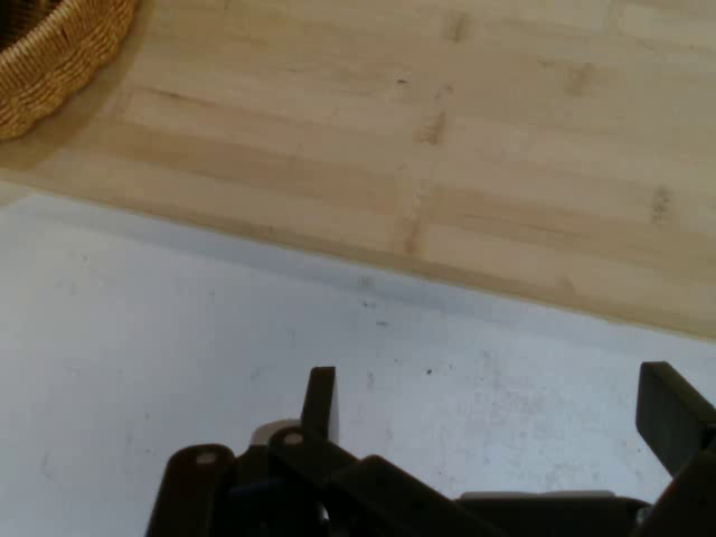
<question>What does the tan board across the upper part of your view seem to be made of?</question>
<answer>It seems to be made of wood or bamboo.</answer>
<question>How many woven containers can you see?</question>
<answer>Just one.</answer>
<question>Distance of the basket seen at column 55, row 55 from the lens? Reply in plain English.</question>
<answer>Close to 35.6 cm.</answer>
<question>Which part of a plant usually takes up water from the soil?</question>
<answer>The roots usually take up water from the soil.</answer>
<question>How far do you reckon the basket seen at column 55, row 55 is from the point at column 77, row 424? Reply in plain English.</question>
<answer>Somewhere around 19.3 cm.</answer>
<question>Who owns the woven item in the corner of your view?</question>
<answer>I can't tell from the photo.</answer>
<question>How far away from the viewer does the point at column 282, row 352 sit? Reply in plain English.</question>
<answer>The depth is 35.8 cm.</answer>
<question>Compute the norm of the vector from the point at column 639, row 270 to the point at column 94, row 386. Reply in plain English.</question>
<answer>That's roughly 29.1 cm.</answer>
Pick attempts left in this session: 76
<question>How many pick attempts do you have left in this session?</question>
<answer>I have 76 pick attempts left in this session.</answer>
